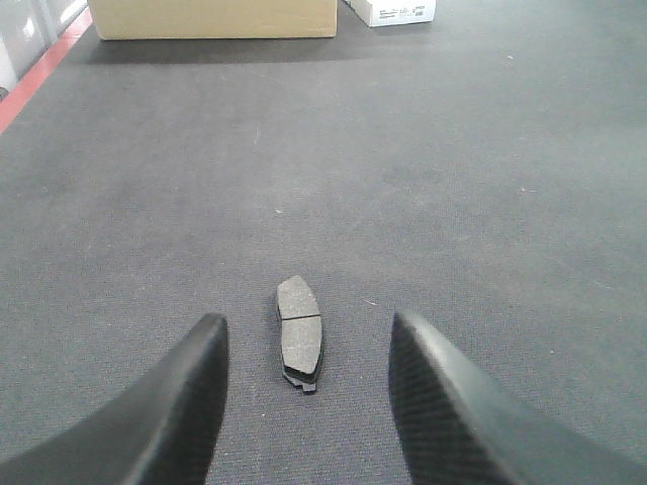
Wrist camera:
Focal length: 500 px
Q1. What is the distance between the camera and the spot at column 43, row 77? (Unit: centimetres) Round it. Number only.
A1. 83

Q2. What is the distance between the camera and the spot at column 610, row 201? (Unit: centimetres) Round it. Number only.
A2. 55

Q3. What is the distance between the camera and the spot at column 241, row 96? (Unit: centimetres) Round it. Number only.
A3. 77

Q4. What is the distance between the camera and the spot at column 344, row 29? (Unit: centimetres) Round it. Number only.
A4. 100

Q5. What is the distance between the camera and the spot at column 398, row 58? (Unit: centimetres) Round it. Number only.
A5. 88

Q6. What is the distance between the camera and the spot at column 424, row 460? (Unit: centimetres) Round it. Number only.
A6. 10

